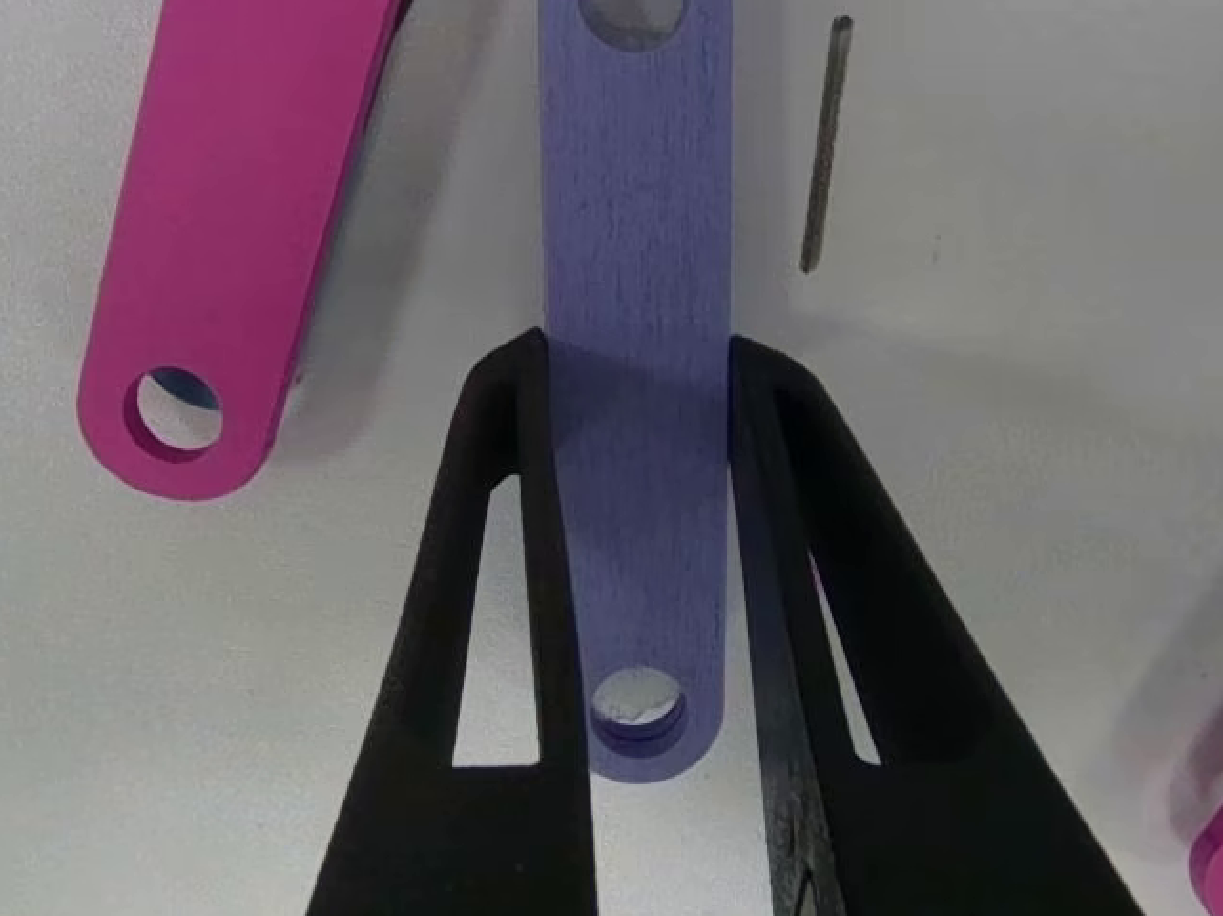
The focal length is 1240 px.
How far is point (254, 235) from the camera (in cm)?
11.8
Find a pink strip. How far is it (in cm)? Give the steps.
Pixel: (252, 111)
Edge pixels: (146, 82), (364, 133)
Apparent size = sqrt((364 - 146)**2 + (133 - 82)**2) = 224 px
Physical size ~ 2.1 cm
Distance from the camera = focal length * physical size / apparent size = 1240 * 2.1 / 224 = 11.6 cm
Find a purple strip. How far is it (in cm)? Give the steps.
Pixel: (636, 319)
Edge pixels: (546, 340), (729, 340)
Apparent size = 729 - 546 = 183 px
Physical size ~ 1.7 cm
Distance from the camera = focal length * physical size / apparent size = 1240 * 1.7 / 183 = 11.5 cm
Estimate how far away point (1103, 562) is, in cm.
13.5
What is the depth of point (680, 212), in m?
0.117
